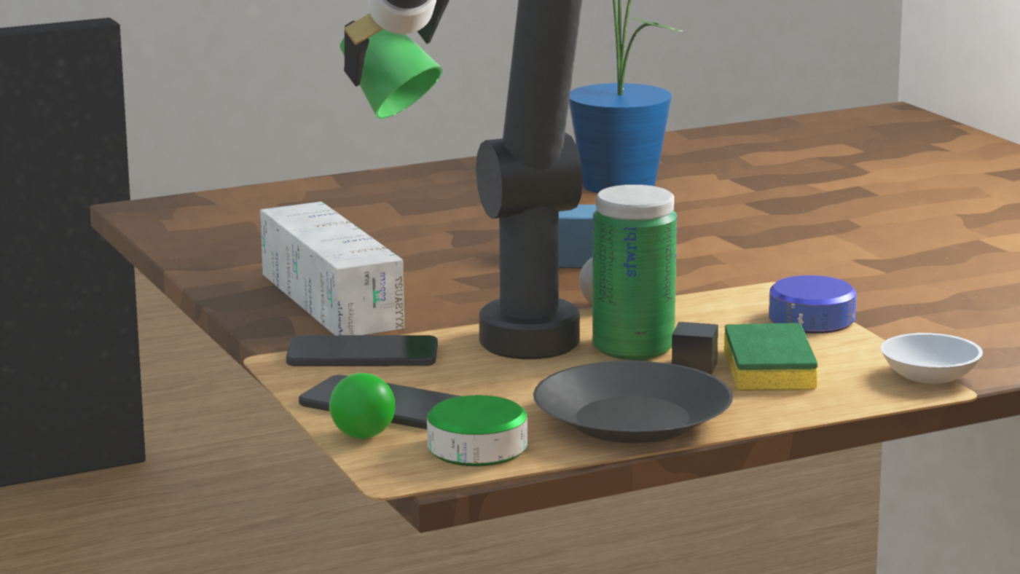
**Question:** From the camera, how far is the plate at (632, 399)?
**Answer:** About 6.9 feet from the camera.

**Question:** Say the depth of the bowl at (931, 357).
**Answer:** It's 7.2 feet away.

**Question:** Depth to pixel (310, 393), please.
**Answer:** Around 7.0 feet.

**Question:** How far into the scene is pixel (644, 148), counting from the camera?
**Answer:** I'd estimate 9.0 feet.

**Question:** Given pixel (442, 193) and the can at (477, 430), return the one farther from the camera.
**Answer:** Pixel (442, 193), by depth.

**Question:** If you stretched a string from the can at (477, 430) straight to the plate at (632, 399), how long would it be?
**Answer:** About 0.7 feet, straight-line.

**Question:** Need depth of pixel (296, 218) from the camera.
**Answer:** It's 8.0 feet away.

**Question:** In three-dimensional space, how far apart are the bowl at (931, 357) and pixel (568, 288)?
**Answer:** Approximately 1.4 feet.

